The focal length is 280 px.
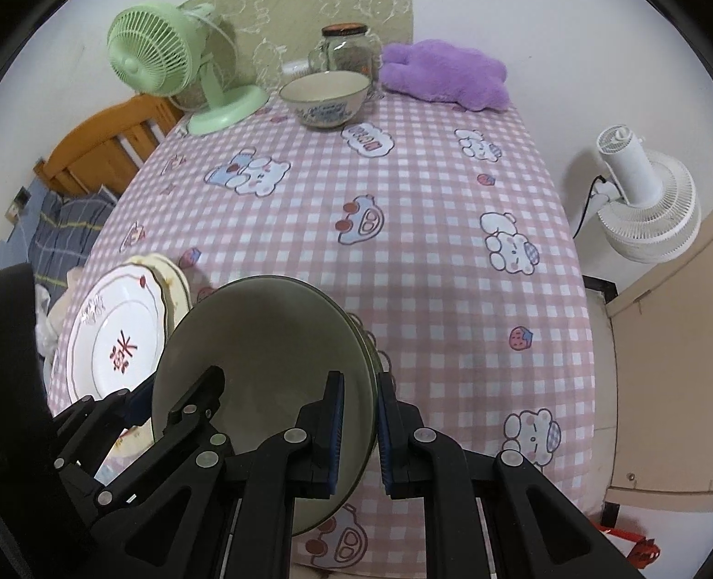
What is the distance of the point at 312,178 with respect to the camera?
0.321 metres

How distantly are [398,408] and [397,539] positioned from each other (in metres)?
0.168

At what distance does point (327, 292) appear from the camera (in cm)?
25.2

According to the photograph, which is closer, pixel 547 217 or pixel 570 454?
pixel 570 454

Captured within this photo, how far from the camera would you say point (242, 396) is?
0.461 ft

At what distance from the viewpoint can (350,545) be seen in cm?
15.4

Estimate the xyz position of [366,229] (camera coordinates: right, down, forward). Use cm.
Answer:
(1.0, -6.0, 28.1)

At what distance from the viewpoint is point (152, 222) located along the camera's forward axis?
323 millimetres

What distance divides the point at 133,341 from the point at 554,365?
0.407 meters

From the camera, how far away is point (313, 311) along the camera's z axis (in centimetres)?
12.8

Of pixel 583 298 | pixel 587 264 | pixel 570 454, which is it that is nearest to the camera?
pixel 570 454

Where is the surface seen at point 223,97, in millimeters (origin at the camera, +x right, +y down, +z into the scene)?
(-260, -384, 419)

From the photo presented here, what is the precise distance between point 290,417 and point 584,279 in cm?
131.2

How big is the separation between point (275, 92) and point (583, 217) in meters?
0.707

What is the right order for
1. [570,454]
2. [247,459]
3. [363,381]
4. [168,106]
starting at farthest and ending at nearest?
[168,106]
[570,454]
[363,381]
[247,459]

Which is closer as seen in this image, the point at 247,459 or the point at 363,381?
the point at 247,459

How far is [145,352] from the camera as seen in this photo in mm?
210

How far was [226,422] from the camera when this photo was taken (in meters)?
0.137

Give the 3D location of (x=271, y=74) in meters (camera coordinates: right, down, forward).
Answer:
(-0.179, -0.466, 0.459)

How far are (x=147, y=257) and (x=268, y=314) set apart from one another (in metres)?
0.211

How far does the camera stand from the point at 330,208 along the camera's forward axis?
296mm

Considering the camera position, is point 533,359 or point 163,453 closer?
point 163,453
